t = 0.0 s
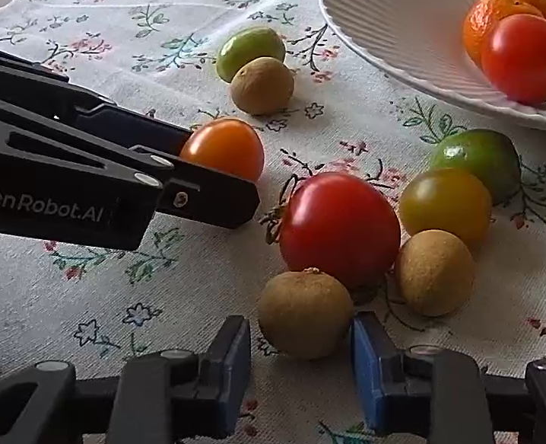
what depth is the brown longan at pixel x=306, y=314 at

Roughly 14.8cm from the viewpoint.

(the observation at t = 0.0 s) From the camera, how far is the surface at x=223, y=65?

26.2cm, roughly.

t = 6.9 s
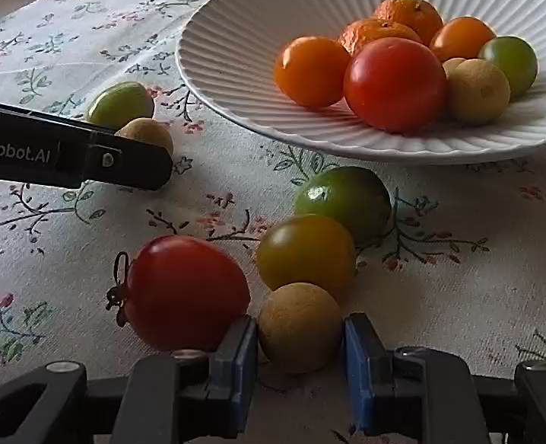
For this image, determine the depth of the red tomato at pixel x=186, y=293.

It's 15.7cm away.

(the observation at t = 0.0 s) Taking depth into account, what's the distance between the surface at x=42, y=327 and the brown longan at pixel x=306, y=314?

Close to 9.0cm.

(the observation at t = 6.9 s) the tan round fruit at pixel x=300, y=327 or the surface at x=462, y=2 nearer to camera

The tan round fruit at pixel x=300, y=327, by the look of it.

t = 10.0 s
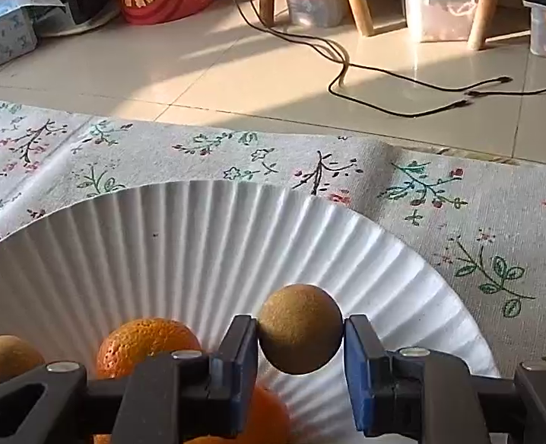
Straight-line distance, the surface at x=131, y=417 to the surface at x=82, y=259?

roughly 14.4cm

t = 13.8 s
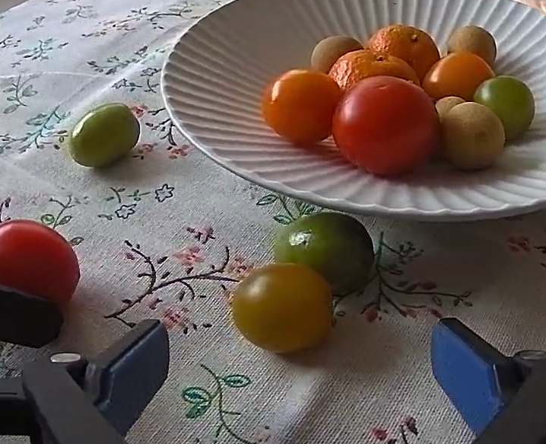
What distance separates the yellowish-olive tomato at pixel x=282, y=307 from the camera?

About 16.4cm.

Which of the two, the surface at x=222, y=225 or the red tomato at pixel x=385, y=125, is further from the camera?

I think the surface at x=222, y=225.

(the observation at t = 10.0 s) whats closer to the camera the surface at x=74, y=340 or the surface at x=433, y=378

The surface at x=433, y=378 is the nearer one.

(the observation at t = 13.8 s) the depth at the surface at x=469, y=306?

18.0cm, roughly.

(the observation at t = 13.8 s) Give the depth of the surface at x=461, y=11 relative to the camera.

28.8cm from the camera.

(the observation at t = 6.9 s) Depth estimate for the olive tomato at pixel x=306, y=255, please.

Its depth is about 16.8cm.

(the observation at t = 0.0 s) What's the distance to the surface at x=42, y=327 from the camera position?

I'd say 17.6cm.

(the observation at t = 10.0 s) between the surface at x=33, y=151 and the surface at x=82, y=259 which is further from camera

The surface at x=33, y=151, it's more distant.

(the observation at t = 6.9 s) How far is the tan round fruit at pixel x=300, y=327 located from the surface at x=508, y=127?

About 11.8cm apart.

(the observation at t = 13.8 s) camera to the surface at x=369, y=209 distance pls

16.0cm from the camera.

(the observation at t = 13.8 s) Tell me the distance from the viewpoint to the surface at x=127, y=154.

26.2cm, roughly.

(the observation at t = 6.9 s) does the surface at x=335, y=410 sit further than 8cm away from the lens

yep

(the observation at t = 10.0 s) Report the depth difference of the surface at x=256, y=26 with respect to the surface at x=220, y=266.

It's 96.4cm deeper.

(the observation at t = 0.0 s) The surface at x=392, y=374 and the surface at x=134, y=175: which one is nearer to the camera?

The surface at x=392, y=374 is in front.

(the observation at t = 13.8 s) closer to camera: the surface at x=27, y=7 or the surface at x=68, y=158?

I'd say the surface at x=68, y=158.

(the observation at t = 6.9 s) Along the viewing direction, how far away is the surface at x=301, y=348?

It's about 14.3cm away.

